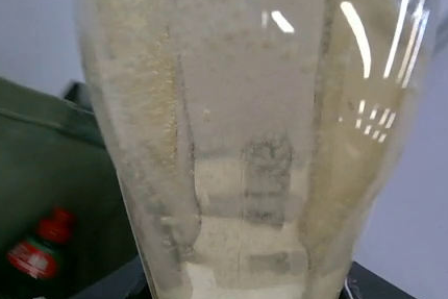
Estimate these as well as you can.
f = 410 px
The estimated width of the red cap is 2.7 centimetres.
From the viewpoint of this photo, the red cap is 36.5 centimetres away.
